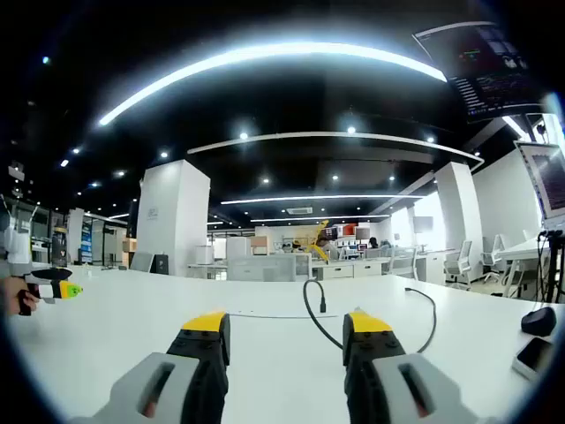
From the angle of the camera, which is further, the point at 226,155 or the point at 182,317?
the point at 226,155

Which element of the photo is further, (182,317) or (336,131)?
(336,131)

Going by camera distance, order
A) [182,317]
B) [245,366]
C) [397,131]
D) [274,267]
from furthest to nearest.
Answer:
[397,131] → [274,267] → [182,317] → [245,366]

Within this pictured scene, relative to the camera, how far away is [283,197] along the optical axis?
17.699 ft

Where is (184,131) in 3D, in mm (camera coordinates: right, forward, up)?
(-1667, 2513, 1559)

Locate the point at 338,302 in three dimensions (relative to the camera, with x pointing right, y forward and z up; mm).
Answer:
(176, 556, -256)

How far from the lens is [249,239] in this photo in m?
2.730

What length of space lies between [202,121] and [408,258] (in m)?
3.701

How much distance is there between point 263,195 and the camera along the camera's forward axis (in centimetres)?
547.6

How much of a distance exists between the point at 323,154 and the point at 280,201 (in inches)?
88.54

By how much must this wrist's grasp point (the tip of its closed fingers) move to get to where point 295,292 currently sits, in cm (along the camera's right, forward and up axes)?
(3.3, 62.5, -23.4)

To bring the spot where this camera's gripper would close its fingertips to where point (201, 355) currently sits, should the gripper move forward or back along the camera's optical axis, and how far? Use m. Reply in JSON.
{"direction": "back", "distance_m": 0.056}

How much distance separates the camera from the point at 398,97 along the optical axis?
1807 millimetres

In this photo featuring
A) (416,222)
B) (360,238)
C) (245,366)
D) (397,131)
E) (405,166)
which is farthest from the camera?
(360,238)

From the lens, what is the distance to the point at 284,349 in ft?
0.899

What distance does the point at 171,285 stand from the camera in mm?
780

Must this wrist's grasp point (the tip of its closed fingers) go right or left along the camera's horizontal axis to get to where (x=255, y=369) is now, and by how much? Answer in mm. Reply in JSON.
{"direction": "left", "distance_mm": 53}

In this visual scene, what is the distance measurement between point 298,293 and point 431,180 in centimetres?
586.2

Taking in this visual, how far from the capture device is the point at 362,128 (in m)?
2.631

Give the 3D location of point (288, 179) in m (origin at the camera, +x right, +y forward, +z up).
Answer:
(0.090, 4.713, 1.148)

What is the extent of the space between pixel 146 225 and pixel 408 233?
7356 millimetres

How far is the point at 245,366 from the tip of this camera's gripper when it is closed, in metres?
0.192

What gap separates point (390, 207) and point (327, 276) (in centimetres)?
461.4

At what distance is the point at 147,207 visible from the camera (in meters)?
2.713

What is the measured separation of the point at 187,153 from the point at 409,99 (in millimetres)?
3747

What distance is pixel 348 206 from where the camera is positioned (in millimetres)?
5618

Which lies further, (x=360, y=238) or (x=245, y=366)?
(x=360, y=238)
